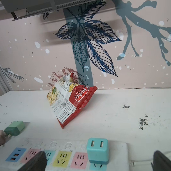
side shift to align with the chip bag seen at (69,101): Left: 11.2 cm.
